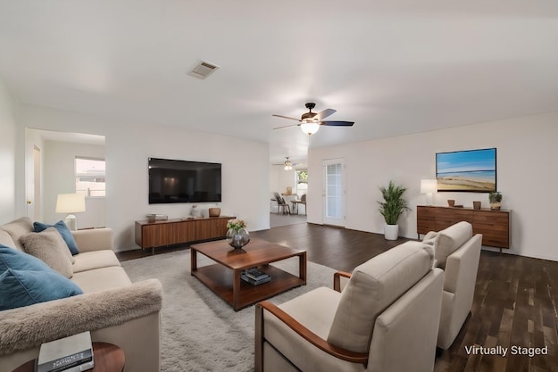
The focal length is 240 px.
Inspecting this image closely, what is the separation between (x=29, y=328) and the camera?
38.7 inches

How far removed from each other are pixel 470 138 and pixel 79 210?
6905mm

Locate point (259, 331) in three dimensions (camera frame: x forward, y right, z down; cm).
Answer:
(147, -12, 90)

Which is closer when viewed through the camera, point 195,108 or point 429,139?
point 195,108

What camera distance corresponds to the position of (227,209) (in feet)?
19.2

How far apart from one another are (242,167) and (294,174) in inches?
236

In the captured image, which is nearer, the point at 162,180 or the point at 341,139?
the point at 162,180

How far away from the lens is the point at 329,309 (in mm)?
1599

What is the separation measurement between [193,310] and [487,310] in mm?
2921

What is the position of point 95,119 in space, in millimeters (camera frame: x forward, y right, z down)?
(4150, -3214, -1157)

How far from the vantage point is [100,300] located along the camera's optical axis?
3.83ft

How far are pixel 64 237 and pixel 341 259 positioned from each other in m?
3.71

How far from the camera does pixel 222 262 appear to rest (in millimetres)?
2572

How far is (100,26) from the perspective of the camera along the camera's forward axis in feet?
5.97

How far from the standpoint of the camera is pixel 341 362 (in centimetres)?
102

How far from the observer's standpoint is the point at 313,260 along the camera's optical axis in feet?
12.9

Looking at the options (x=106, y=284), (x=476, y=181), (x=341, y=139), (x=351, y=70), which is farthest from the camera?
(x=341, y=139)

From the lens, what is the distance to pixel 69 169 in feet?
18.0

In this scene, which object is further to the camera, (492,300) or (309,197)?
(309,197)

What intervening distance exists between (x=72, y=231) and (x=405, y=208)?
6211 millimetres

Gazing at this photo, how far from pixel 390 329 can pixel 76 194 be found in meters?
4.17

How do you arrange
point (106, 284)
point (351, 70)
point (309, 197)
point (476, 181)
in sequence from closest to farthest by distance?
point (106, 284) < point (351, 70) < point (476, 181) < point (309, 197)

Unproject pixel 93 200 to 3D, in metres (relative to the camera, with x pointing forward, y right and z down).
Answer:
(5.69, -4.44, 0.34)
